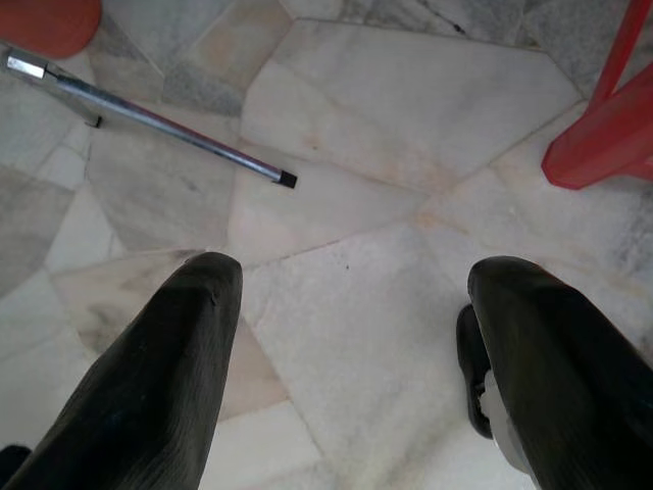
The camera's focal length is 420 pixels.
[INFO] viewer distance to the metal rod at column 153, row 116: 53.0 centimetres.
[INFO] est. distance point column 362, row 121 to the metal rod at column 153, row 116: 32.2 centimetres.
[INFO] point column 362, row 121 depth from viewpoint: 68.5 centimetres.
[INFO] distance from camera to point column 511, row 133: 64.3 centimetres.
